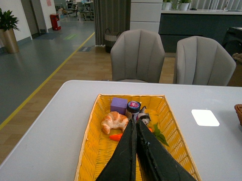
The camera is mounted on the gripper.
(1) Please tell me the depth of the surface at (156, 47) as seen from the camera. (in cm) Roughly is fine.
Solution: The camera is 113 centimetres from the surface at (156, 47).
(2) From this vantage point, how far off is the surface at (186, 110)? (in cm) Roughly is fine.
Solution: Somewhere near 66 centimetres.
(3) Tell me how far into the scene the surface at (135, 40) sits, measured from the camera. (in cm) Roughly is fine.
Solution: 118 centimetres, roughly.
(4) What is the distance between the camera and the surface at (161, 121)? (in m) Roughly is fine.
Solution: Estimated at 0.56 metres.
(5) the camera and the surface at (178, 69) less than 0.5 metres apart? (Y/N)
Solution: N
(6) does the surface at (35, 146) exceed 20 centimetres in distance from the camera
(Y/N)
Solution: Y
